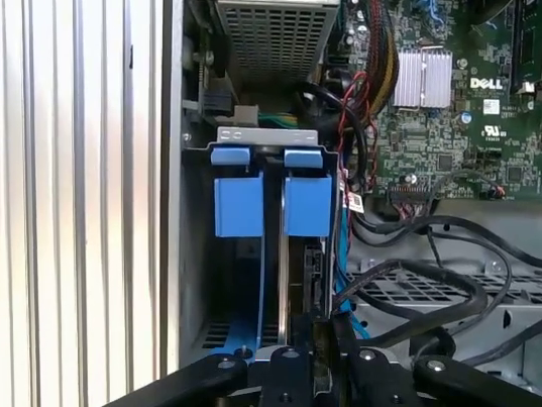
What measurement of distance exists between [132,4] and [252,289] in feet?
0.808

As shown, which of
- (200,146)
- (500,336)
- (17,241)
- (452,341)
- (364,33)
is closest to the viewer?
(200,146)

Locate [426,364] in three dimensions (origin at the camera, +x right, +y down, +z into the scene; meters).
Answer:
(0.040, 0.041, 0.100)

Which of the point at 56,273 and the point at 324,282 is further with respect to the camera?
the point at 56,273

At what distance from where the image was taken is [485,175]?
0.313 metres

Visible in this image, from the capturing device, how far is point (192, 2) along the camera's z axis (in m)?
0.167

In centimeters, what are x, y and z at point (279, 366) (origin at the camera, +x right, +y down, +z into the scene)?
(0.2, 4.2, 10.2)

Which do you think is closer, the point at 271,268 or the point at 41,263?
the point at 271,268

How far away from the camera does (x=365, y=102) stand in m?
0.247

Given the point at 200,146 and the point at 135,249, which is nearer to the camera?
the point at 200,146

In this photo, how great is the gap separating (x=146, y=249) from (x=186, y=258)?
0.157 metres

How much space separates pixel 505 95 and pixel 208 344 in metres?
0.288

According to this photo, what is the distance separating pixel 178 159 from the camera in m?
0.164

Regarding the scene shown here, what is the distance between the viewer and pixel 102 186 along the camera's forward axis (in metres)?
0.331

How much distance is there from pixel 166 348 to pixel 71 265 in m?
0.203

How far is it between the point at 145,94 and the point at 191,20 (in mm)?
170

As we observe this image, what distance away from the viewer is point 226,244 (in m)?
0.312

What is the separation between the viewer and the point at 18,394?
0.336 metres

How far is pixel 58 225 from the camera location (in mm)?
331

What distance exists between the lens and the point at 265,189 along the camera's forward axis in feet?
0.616

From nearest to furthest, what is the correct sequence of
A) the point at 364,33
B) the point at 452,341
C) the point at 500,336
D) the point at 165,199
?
1. the point at 165,199
2. the point at 452,341
3. the point at 500,336
4. the point at 364,33

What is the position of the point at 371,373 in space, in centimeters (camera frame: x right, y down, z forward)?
(2.5, 4.1, 9.6)

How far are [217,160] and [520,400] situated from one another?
0.133 metres
